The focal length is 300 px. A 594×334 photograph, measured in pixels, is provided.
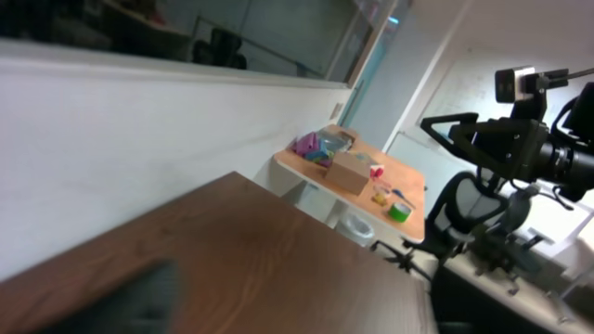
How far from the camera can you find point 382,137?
357.4 cm

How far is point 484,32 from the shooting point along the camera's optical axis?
3100mm

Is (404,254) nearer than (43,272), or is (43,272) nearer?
(43,272)

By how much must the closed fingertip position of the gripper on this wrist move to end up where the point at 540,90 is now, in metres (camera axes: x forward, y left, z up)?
(0.249, -0.278, 0.122)

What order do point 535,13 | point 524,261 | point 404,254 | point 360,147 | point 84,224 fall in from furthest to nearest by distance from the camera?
1. point 524,261
2. point 535,13
3. point 404,254
4. point 360,147
5. point 84,224

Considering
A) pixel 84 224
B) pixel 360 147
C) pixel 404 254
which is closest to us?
pixel 84 224

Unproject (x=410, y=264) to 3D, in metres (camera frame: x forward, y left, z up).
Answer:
(2.595, -0.955, -0.843)

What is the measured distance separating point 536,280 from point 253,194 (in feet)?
13.040

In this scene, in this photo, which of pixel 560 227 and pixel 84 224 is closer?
pixel 84 224

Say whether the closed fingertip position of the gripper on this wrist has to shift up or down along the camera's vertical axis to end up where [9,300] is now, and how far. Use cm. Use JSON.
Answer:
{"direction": "down", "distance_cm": 18.1}

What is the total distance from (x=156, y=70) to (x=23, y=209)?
1.117 feet

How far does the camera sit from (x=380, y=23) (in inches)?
89.00

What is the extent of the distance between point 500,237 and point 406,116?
1719mm

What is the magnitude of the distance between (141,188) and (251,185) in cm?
46.4

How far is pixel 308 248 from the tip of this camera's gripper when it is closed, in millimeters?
880

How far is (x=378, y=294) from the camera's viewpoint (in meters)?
0.892

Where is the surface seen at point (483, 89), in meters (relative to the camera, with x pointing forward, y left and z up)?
(3.252, -1.989, 0.847)

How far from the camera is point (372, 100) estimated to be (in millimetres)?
3483

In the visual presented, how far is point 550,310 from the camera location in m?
3.176

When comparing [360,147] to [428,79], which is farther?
[428,79]

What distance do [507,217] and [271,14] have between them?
349.0 centimetres

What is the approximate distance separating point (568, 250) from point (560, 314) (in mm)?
721

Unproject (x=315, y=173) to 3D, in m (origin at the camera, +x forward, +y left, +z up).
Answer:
(1.512, -0.075, -0.033)

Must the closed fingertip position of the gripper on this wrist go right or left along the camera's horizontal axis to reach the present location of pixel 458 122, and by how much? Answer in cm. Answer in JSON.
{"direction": "right", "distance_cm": 21.8}

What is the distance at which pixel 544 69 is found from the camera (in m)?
2.980

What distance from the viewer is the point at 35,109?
1.457 feet

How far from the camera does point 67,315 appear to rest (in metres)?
0.497
